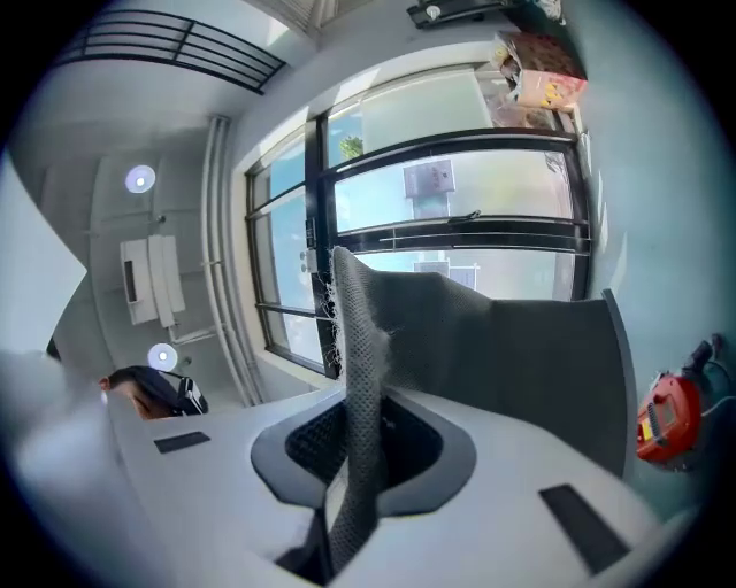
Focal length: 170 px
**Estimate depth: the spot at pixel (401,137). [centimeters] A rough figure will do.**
I'd estimate 102 centimeters.

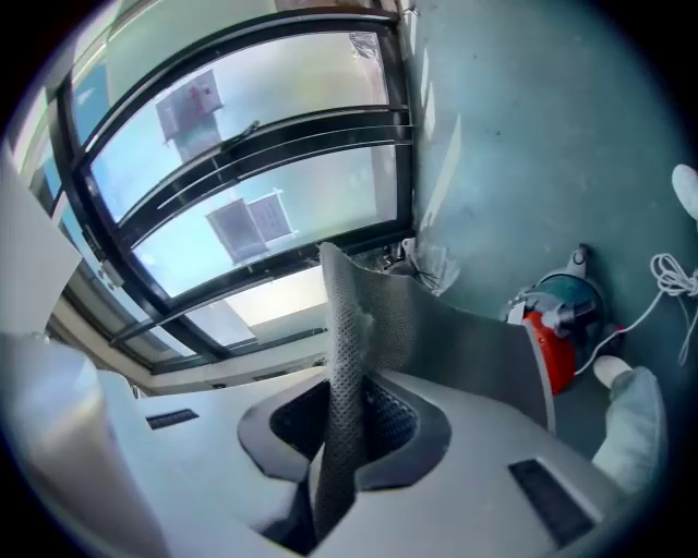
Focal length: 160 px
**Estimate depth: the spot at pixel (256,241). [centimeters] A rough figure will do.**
I'd estimate 88 centimeters.

